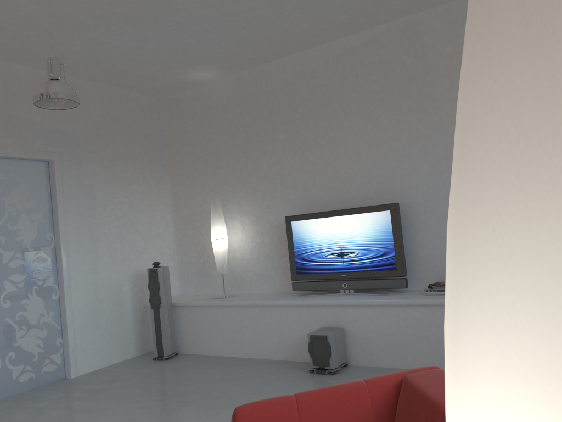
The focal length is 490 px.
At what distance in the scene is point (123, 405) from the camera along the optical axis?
4.32 meters

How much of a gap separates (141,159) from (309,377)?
12.3 ft

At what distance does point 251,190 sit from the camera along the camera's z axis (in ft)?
20.5

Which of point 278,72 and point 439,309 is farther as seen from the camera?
point 278,72

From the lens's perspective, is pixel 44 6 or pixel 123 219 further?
pixel 123 219

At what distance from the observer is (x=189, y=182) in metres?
6.83

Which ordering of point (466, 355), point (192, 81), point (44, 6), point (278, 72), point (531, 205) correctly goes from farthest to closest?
point (192, 81)
point (278, 72)
point (44, 6)
point (466, 355)
point (531, 205)

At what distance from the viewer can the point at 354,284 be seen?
17.1 ft

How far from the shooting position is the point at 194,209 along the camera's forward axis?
6.78m

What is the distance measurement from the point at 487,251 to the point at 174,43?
17.6 feet

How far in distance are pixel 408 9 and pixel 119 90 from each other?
3789mm

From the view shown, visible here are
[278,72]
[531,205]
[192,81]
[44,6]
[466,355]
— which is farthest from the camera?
[192,81]

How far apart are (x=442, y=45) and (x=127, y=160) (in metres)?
4.09

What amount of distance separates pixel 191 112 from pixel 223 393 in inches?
155

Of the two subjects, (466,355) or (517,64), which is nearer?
(517,64)

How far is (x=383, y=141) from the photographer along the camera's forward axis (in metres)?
5.27

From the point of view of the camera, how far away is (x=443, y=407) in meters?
1.69

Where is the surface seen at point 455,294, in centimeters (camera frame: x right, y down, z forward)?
(13, 6, 35)

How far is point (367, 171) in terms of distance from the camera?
211 inches

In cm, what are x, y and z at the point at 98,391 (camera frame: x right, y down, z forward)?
(-181, 179, 483)

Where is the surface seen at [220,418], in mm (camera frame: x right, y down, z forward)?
(-465, 1606, 3762)

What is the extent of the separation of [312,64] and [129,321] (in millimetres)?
3901

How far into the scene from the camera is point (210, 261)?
664 centimetres
